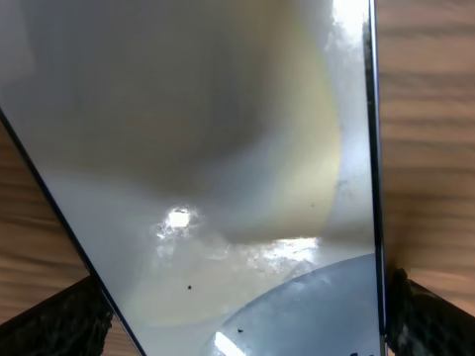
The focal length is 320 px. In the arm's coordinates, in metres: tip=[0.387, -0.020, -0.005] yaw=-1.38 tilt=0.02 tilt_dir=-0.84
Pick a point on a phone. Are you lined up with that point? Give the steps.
Phone: at (185, 108)
Where the gripper would land: (250, 292)
Offset right in the picture ≈ -0.016 m
Offset up in the picture ≈ 0.055 m
Picture right, in the arm's axes = (cos(yaw), sin(yaw)) = (cos(-1.38), sin(-1.38)) = (0.190, -0.982)
Picture up, in the arm's axes = (-sin(yaw), cos(yaw)) = (0.982, 0.190)
Move = offset right × picture right + offset up × picture up = -0.016 × (0.190, -0.982) + 0.055 × (0.982, 0.190) = (0.051, 0.026) m
Goal = tip + move = (0.387, -0.020) + (0.051, 0.026) = (0.438, 0.006) m
Distance to move = √(0.051² + 0.026²) = 0.057 m
Lined up (within 0.02 m)? 0.057 ≥ 0.02, so no
